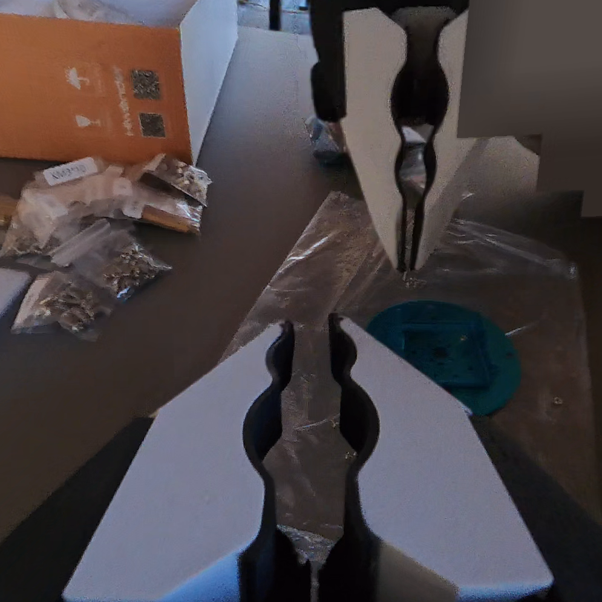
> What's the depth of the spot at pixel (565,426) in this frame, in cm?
21.7 cm
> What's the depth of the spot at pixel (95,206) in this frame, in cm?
29.3 cm
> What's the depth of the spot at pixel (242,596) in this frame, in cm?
6.5 cm
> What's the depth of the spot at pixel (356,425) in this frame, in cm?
10.6 cm
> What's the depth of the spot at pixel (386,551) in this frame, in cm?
6.5 cm
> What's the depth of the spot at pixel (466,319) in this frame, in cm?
26.7 cm
